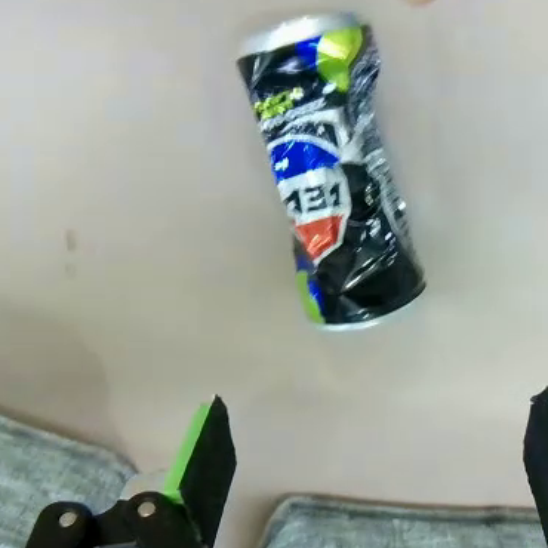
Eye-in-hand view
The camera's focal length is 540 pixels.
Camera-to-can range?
7 inches
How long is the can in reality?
4 inches
